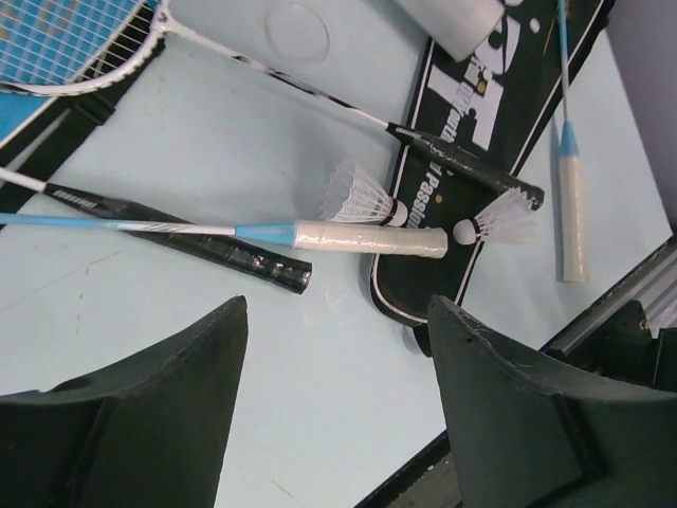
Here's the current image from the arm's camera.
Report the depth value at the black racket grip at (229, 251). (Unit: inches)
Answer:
13.3
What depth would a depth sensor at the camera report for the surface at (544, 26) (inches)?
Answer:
20.7
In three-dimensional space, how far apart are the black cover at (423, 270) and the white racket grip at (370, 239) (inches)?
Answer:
3.1
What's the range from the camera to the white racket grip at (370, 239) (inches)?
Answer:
14.7
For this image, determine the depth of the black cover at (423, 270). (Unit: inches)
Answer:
16.6
